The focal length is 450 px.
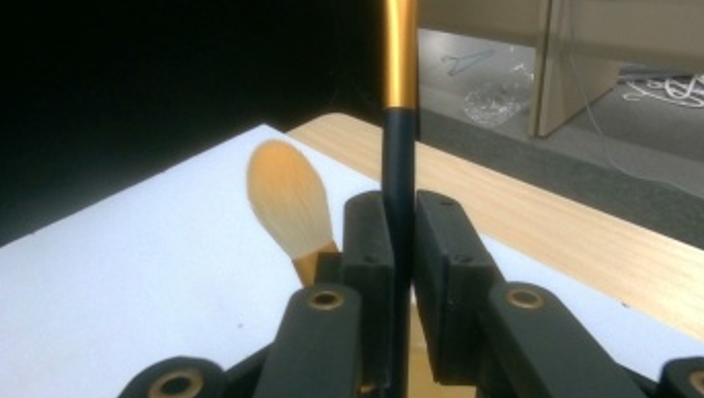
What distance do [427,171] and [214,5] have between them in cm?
53.6

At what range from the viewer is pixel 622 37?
1247 millimetres

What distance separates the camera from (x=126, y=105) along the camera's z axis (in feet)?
2.224

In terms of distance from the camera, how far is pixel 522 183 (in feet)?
1.283

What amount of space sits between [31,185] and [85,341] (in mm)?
434

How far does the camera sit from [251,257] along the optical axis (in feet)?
1.073

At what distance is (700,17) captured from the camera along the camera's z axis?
3.630 feet

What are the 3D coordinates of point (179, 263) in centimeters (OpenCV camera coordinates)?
(-12.8, 4.8, 33.2)

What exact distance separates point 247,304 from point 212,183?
6.36 inches

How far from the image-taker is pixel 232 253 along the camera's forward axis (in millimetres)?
334

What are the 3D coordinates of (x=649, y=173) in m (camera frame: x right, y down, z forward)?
(0.957, -0.083, 1.414)

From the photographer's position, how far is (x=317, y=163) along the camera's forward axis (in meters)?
0.421

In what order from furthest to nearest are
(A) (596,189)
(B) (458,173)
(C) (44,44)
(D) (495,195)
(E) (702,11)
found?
(A) (596,189) → (E) (702,11) → (C) (44,44) → (B) (458,173) → (D) (495,195)

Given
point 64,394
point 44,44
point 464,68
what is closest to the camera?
point 64,394

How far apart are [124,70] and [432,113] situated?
145.4cm

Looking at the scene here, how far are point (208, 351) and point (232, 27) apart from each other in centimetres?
66.9

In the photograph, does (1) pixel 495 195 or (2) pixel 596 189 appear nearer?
(1) pixel 495 195

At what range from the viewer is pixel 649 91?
182.3 cm

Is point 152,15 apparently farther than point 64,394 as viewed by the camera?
Yes

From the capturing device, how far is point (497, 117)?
5.918ft

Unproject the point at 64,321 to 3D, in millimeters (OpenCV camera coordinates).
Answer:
(-193, 82, 300)

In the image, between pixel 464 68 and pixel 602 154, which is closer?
pixel 602 154

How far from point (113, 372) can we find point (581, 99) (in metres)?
1.776
